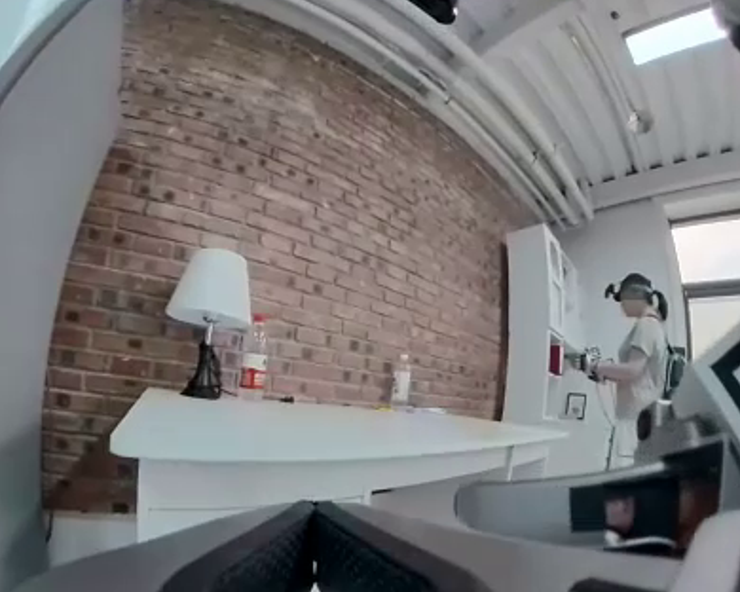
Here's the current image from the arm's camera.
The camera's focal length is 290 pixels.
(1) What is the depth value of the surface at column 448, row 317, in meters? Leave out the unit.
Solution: 1.466
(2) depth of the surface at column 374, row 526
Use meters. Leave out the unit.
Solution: 0.074
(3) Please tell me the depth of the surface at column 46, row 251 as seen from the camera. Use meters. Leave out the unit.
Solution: 0.363
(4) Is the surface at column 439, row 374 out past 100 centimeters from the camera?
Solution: yes
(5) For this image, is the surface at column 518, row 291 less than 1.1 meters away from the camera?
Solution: no
